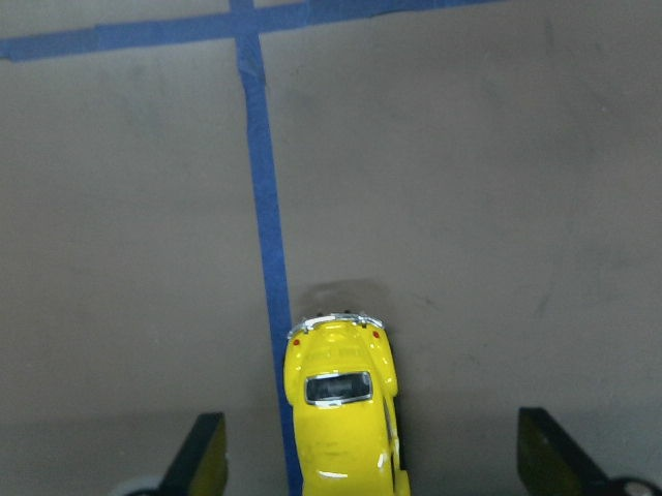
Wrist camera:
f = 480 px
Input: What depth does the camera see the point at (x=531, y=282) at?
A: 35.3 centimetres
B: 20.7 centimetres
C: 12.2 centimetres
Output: B
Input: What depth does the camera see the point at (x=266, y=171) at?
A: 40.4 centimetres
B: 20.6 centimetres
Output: B
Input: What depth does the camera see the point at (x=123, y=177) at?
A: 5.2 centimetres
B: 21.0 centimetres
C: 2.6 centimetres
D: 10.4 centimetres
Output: B
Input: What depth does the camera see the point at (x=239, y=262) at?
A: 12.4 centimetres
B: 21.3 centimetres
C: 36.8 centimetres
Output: B
